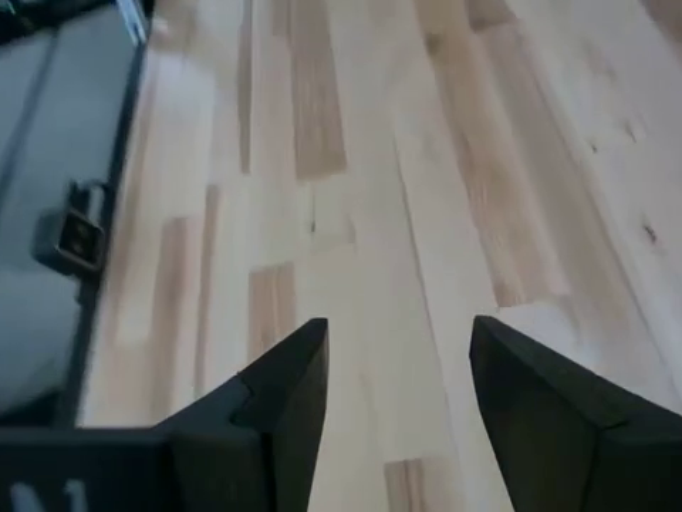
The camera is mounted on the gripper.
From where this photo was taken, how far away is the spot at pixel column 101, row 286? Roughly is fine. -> Close to 41 cm.
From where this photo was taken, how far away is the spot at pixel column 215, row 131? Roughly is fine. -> Close to 46 cm.
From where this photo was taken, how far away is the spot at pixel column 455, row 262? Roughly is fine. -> Close to 31 cm.
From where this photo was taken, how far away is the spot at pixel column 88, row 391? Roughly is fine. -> Close to 36 cm.
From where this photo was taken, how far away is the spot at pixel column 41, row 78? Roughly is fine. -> Close to 233 cm.
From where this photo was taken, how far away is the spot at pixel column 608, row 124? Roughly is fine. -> Close to 32 cm.
